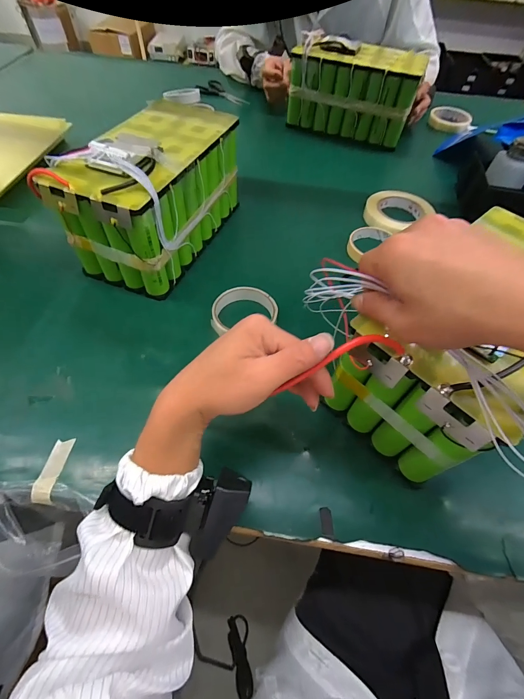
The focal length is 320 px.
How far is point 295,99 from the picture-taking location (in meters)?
0.717

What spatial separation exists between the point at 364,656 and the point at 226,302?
0.451 metres

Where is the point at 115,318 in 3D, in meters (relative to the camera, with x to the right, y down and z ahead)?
(-0.199, -0.042, 0.433)

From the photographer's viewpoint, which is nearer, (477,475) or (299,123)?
(477,475)

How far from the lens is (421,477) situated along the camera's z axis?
317mm

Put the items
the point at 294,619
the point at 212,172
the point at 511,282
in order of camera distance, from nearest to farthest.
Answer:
1. the point at 511,282
2. the point at 294,619
3. the point at 212,172

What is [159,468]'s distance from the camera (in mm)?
231

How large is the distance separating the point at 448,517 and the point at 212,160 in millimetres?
521

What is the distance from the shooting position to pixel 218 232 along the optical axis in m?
0.544

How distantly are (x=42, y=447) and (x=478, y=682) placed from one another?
52.9 centimetres

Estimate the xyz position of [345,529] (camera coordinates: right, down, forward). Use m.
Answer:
(0.080, 0.171, 0.302)

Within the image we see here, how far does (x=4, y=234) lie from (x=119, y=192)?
32.6cm

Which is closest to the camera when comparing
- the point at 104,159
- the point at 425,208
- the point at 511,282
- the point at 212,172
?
the point at 511,282

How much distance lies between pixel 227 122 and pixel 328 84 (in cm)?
36.1

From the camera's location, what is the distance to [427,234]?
189 mm

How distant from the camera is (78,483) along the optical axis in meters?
0.316

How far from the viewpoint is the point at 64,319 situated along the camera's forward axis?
43.1 cm

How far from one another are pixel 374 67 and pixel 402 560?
0.817 m

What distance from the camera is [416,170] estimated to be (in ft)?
2.594

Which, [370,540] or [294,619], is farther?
[294,619]

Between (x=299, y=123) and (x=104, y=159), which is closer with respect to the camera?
(x=104, y=159)

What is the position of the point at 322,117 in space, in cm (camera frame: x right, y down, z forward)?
(13.9, -53.0, 72.8)

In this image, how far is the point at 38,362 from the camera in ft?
1.284
